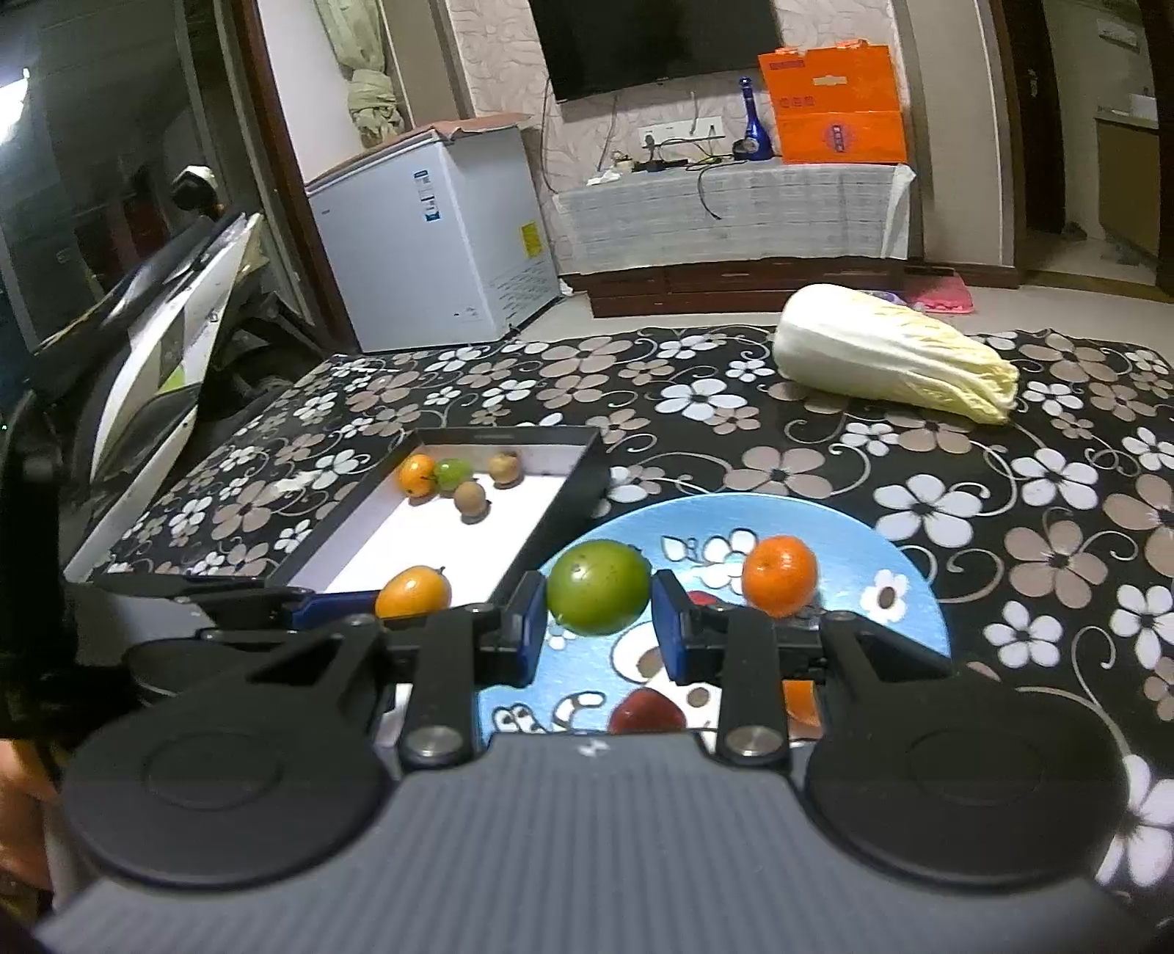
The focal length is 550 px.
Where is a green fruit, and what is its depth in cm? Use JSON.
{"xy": [601, 584], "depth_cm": 13.9}
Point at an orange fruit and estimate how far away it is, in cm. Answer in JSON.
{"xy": [780, 571], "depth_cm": 23.9}
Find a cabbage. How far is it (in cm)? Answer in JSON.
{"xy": [850, 343], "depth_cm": 37.4}
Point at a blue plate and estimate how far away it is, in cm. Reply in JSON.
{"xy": [698, 538], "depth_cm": 29.9}
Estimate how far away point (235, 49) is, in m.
1.533
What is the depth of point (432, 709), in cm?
6.2
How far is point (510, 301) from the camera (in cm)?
209.8
